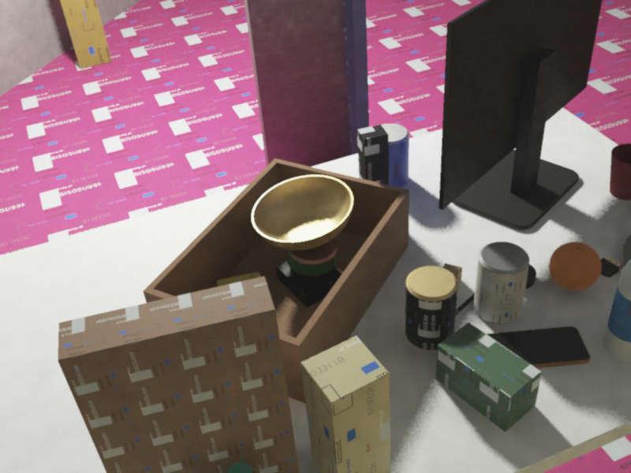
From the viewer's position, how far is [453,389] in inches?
40.14

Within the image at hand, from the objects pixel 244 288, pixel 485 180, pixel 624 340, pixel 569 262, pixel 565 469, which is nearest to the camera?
pixel 244 288

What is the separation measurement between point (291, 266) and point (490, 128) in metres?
0.398

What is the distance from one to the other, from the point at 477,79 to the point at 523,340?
0.398m

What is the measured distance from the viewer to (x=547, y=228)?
4.232ft

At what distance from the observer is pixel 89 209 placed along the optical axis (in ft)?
8.700

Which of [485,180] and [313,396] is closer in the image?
[313,396]

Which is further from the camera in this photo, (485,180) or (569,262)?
(485,180)

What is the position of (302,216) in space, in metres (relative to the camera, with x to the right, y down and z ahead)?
(-0.022, -0.034, 1.233)

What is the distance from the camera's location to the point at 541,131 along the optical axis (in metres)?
1.298

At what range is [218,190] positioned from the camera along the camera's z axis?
2689mm

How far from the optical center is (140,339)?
2.376 ft

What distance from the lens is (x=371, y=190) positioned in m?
1.231

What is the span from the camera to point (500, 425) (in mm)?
966

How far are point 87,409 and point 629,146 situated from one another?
3.459ft

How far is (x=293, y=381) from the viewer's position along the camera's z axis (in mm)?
1006

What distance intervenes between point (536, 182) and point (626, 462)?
2.531 feet

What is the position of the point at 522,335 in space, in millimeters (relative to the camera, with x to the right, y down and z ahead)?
(310, 148, 1086)

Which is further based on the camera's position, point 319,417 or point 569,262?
point 569,262

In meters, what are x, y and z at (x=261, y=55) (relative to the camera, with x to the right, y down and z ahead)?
(-0.168, -0.562, 2.256)

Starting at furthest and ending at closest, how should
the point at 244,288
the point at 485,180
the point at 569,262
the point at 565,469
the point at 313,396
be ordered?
the point at 565,469 > the point at 485,180 > the point at 569,262 > the point at 313,396 > the point at 244,288

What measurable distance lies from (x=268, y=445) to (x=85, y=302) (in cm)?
50.0

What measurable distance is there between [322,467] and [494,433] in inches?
9.32
